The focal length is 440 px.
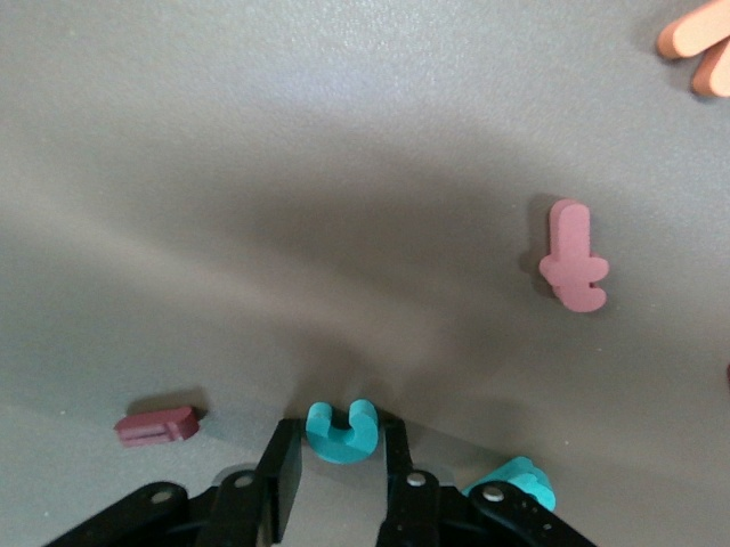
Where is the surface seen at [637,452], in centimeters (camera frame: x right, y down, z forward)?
(9.7, 6.3, 15.7)

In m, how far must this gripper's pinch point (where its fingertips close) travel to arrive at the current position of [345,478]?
0.01

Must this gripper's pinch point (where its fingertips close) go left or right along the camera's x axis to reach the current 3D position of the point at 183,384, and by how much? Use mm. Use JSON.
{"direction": "left", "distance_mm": 53}

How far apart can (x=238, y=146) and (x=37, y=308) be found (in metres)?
0.09

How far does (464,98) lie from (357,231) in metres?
0.05

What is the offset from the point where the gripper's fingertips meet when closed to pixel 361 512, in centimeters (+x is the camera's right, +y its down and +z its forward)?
(0.7, 2.9, 0.7)

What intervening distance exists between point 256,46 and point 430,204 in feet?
0.20

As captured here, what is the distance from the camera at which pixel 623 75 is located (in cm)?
11.2

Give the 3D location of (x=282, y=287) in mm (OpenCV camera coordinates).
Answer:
(-26, 3, 136)

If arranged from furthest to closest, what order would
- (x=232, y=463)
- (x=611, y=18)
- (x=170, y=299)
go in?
1. (x=232, y=463)
2. (x=170, y=299)
3. (x=611, y=18)

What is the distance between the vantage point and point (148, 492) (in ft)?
0.35

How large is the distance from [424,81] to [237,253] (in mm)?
72

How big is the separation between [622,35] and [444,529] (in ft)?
0.42

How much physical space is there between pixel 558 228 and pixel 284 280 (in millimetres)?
81

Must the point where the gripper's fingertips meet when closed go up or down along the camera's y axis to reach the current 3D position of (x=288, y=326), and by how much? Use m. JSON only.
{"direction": "up", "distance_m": 0.047}

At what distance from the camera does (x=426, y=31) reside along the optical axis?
109 millimetres

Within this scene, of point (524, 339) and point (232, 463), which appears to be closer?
point (524, 339)

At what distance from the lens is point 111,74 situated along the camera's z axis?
4.50 inches

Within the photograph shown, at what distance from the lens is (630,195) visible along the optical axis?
12.3 centimetres

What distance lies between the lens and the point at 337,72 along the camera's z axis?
0.11 meters

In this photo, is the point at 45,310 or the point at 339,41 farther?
the point at 45,310

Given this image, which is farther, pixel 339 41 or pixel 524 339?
pixel 524 339

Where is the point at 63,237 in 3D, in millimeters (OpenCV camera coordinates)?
(-92, -12, 131)

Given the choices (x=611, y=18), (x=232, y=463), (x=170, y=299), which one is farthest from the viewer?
(x=232, y=463)

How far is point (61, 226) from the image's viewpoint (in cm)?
13.0

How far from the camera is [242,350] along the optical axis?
0.14 m

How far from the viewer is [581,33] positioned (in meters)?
0.11
